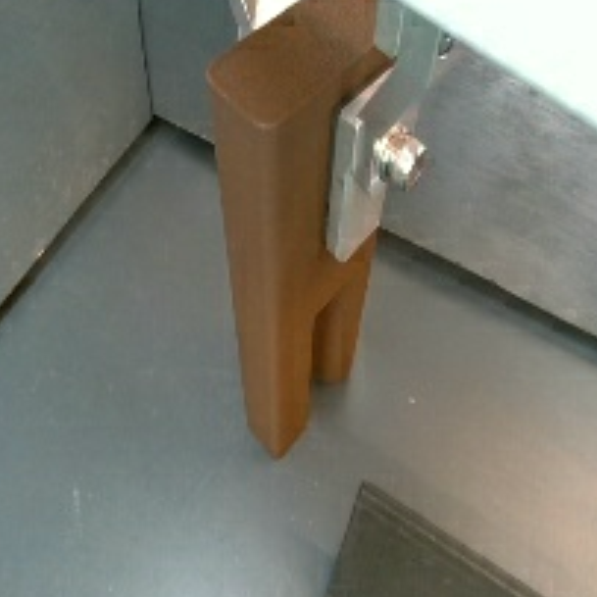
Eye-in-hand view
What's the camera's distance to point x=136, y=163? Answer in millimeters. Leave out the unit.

309

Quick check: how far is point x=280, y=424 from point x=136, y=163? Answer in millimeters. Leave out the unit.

183

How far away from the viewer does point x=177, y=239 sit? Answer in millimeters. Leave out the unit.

280

